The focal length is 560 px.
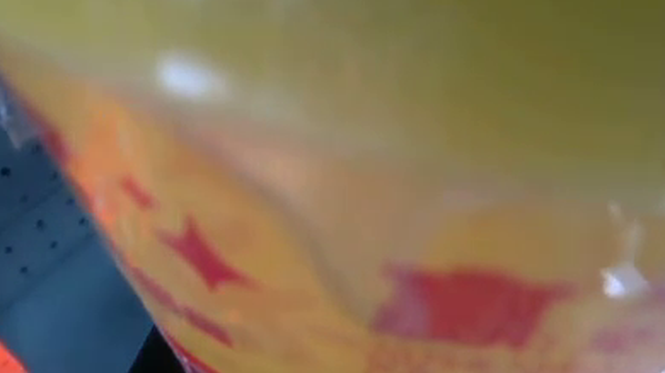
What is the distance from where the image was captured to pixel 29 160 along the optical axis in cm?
32.3

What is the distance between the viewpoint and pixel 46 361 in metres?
0.322

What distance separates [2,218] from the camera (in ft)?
1.048

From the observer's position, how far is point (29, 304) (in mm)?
347

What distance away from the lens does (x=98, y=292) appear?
35.6 cm

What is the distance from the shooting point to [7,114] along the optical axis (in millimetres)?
300

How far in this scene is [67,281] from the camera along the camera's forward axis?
0.360m
